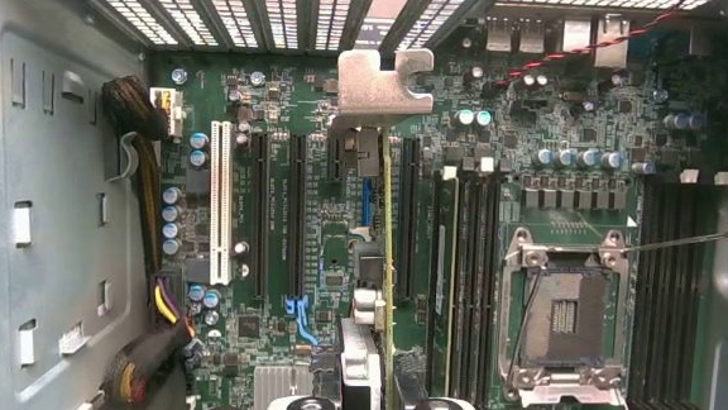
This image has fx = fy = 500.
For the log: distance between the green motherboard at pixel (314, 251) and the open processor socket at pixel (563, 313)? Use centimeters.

roughly 15.0 cm

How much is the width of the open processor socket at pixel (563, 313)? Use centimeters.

roughly 7.6 cm

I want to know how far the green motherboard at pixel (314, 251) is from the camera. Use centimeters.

roughly 27.9 cm

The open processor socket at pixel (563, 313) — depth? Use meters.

roughly 0.289 m

